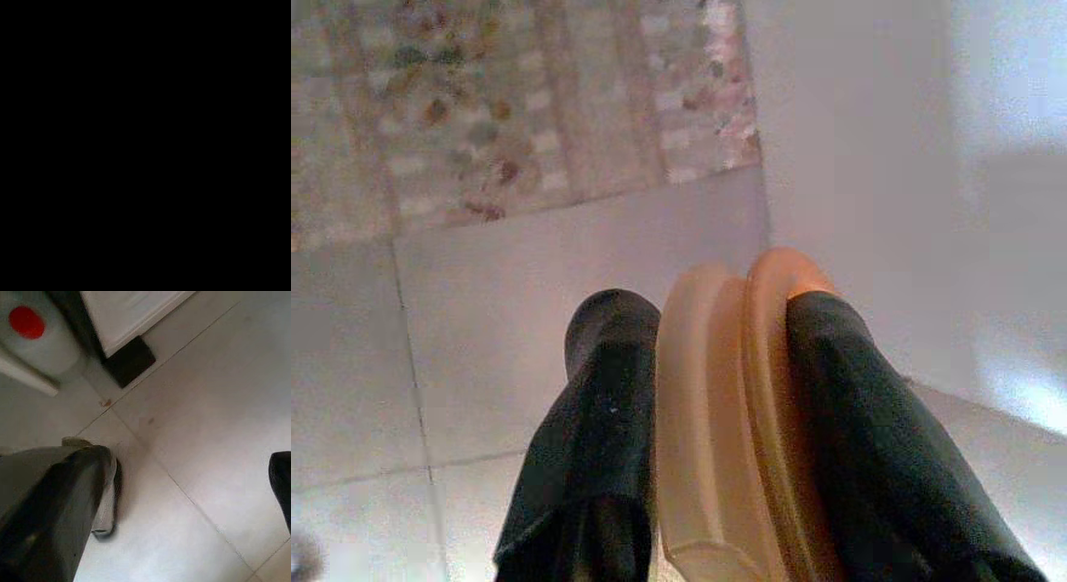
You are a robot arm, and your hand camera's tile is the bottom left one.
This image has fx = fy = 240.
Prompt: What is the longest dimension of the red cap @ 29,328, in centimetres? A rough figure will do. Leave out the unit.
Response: 5

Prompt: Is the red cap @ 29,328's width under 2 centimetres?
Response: no

